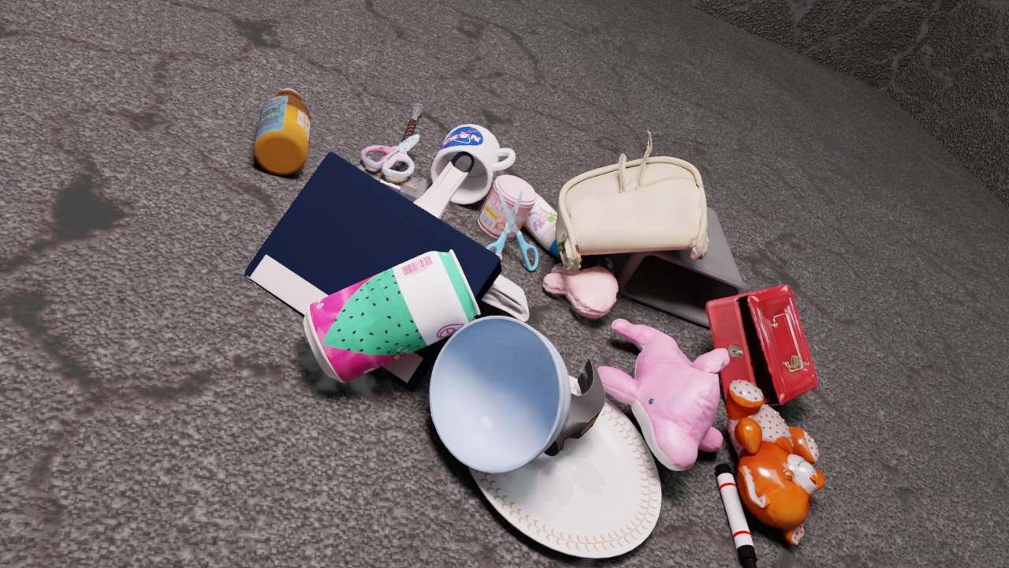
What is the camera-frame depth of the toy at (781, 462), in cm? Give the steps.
Opposite edges: (762, 392), (786, 540)
True size across the view ≈ 18.2 cm
Size in the image = √((786 − 762)² + (540 − 392)²) = 150 px
Focal length ≈ 720 px
Distance = focal length × true size / size in the image = 720 × 18.2 / 150 = 87.4 cm
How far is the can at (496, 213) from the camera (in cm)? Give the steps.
Opposite edges: (520, 177), (493, 237)
True size across the view ≈ 9.7 cm
Size in the image = √((520 − 493)² + (237 − 177)²) = 66 px
Distance = focal length × true size / size in the image = 720 × 9.7 / 66 = 105.8 cm
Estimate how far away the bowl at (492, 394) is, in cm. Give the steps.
Opposite edges: (500, 316), (500, 473)
True size across the view ≈ 15.8 cm
Size in the image = 473 − 316 = 157 px
Distance = focal length × true size / size in the image = 720 × 15.8 / 157 = 72.5 cm
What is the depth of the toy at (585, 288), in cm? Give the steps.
Opposite edges: (542, 286), (618, 286)
True size across the view ≈ 10.7 cm
Size in the image = 618 − 542 = 76 px
Distance = focal length × true size / size in the image = 720 × 10.7 / 76 = 101.4 cm
